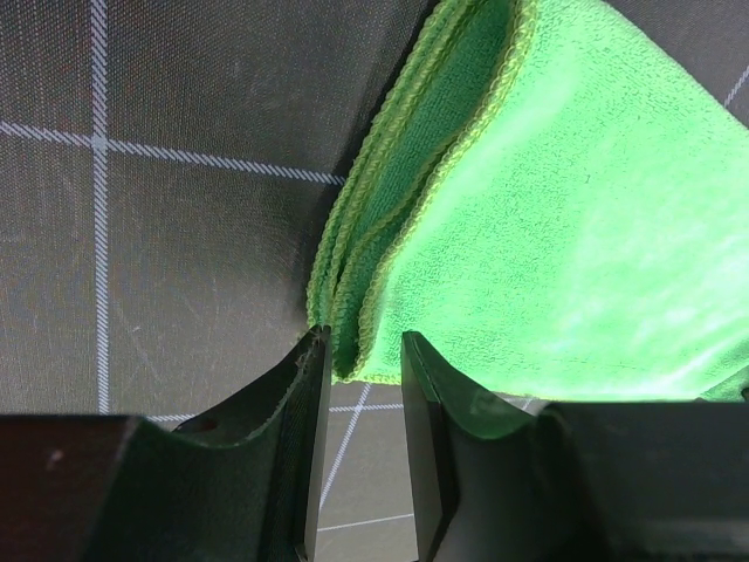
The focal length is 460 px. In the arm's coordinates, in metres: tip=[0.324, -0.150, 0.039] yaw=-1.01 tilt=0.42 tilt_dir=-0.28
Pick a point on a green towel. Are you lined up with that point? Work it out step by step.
Green towel: pixel (540, 213)
Where the gripper would land: (361, 331)
Offset right in the image ≈ 0.065 m
Offset up in the image ≈ 0.031 m
Image right, in the arm's axes = (cos(yaw), sin(yaw)) = (cos(-1.01), sin(-1.01)) = (0.532, -0.847)
Image up, in the arm's axes = (-sin(yaw), cos(yaw)) = (0.847, 0.532)
Move = offset right * image right + offset up * image up = 0.065 * (0.532, -0.847) + 0.031 * (0.847, 0.532) = (0.061, -0.039) m
New position = tip + move = (0.324, -0.150) + (0.061, -0.039) = (0.385, -0.189) m
Length of the move = sqrt(0.061^2 + (-0.039)^2) = 0.072 m
Lined up (within 0.02 m)? 0.072 >= 0.02, so no
